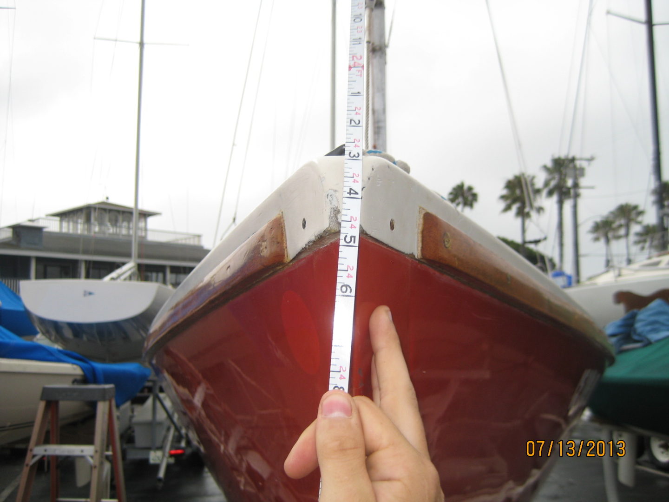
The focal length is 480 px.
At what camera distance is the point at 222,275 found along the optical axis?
186cm

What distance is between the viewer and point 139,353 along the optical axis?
18.9ft

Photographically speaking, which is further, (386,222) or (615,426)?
(615,426)

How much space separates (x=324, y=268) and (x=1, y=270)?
715 inches

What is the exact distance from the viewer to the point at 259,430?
1.91 metres

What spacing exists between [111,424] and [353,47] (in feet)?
8.71

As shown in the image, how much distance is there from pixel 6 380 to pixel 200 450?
1357 mm

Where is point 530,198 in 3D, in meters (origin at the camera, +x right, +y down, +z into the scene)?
(2.00, -0.54, 4.93)

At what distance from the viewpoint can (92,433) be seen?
5094 millimetres

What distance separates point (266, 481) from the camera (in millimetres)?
1993

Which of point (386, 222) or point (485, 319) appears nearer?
point (386, 222)

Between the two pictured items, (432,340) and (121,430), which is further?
(121,430)

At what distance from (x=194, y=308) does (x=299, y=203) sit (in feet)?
2.74

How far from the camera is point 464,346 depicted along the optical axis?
1.73 metres

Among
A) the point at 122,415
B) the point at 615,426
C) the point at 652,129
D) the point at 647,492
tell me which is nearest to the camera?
the point at 615,426

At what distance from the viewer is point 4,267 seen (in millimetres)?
15961

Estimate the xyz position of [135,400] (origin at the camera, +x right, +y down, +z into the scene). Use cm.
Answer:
(-243, 182, 591)

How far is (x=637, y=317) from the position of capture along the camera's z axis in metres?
3.36

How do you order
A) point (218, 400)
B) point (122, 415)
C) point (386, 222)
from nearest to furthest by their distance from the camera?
point (386, 222)
point (218, 400)
point (122, 415)

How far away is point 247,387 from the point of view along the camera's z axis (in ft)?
6.18

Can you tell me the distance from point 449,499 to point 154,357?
1925 millimetres

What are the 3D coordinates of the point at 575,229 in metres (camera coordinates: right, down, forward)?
(9.69, -0.87, 19.48)

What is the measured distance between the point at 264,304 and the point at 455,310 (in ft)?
2.15
